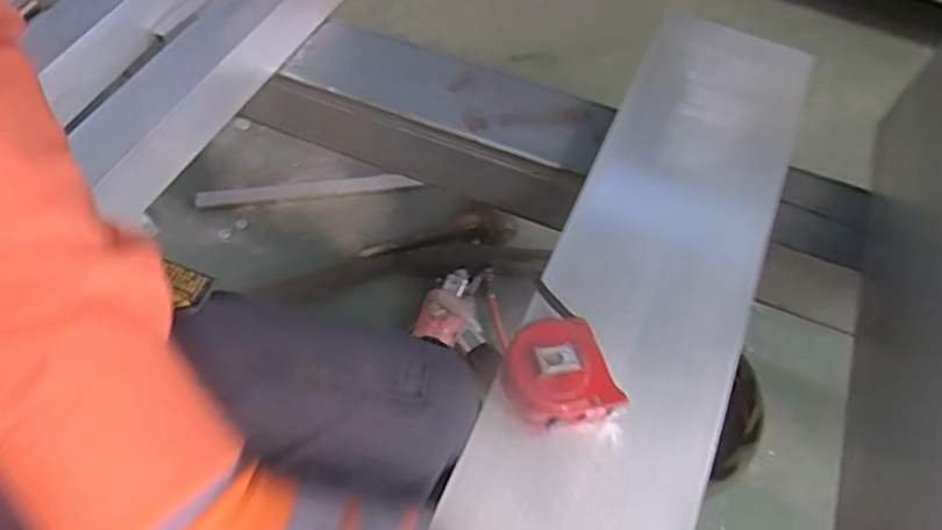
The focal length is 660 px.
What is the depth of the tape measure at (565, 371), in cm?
43.7
